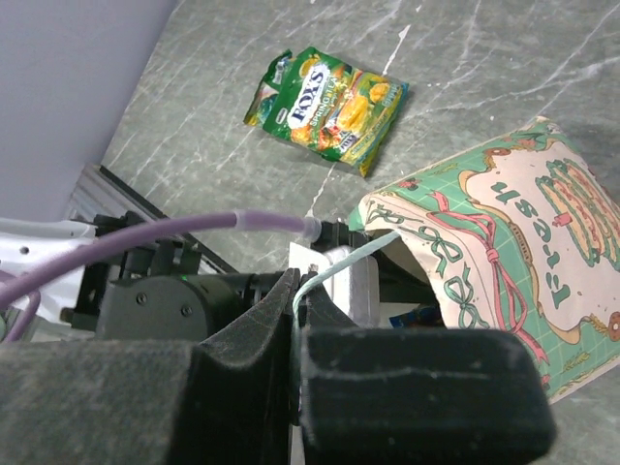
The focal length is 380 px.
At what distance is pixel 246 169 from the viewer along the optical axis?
0.615 meters

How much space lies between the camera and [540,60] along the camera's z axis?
441 millimetres

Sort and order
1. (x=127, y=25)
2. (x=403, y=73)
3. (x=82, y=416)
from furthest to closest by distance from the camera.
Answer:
1. (x=127, y=25)
2. (x=403, y=73)
3. (x=82, y=416)

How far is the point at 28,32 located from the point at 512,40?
0.755m

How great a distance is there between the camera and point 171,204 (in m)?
0.682

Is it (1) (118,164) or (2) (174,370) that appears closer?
(2) (174,370)

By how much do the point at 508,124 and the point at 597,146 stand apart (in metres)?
0.093

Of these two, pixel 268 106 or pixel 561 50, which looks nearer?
pixel 561 50

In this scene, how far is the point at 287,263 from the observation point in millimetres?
556

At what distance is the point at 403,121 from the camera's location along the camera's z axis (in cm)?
50.6

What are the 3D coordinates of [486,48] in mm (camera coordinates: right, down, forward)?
(212, -226, 471)

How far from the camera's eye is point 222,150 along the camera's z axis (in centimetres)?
64.4

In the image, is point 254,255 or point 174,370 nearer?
point 174,370

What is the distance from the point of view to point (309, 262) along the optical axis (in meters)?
0.210

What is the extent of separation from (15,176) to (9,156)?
42 mm

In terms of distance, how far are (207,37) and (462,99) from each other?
1.603 ft

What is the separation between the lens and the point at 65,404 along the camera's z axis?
0.103 feet

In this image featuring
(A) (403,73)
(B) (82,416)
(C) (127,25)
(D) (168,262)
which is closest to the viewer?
(B) (82,416)

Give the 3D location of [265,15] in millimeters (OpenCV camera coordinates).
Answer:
(-88, -365, 646)

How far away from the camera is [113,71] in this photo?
30.14 inches

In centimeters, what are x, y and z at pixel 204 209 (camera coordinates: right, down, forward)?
(-19.0, -3.4, 64.4)

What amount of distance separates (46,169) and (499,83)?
82.4 cm

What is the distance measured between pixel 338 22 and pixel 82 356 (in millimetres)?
636
